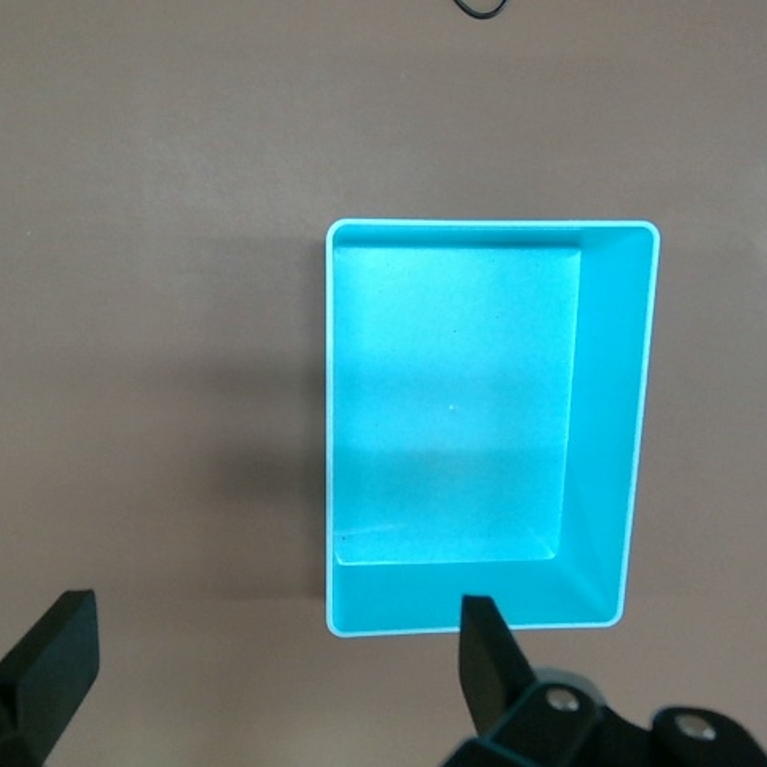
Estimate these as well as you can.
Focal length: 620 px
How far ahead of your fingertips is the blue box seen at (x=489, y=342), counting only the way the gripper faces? Roughly 39.7 centimeters.
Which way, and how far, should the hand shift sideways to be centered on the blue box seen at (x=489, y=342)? About 16.2 centimeters to the right.
